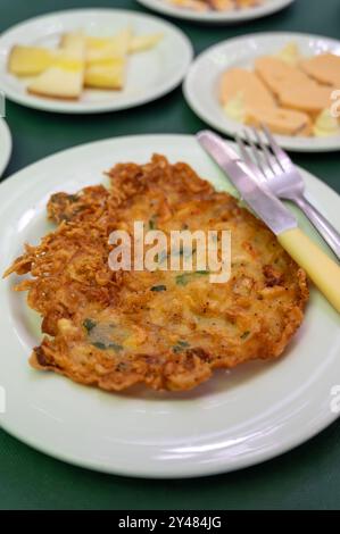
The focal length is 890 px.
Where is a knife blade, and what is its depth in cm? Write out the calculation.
Pixel: (248, 184)
Endpoints: (201, 132), (288, 228)
Apparent size = √((288 - 201)² + (228 - 132)²) = 130 px
True size ≈ 8.1 cm
Distance = focal length · true size / apparent size = 890 · 8.1 / 130 = 55.5 cm
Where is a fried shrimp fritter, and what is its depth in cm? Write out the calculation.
Pixel: (156, 301)
Endpoints: (6, 274), (306, 294)
Apparent size = √((306 - 6)² + (294 - 274)²) = 301 px
True size ≈ 16.7 cm
Distance = focal length · true size / apparent size = 890 · 16.7 / 301 = 49.4 cm
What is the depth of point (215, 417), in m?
0.446
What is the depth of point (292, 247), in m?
0.507
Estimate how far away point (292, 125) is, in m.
0.641
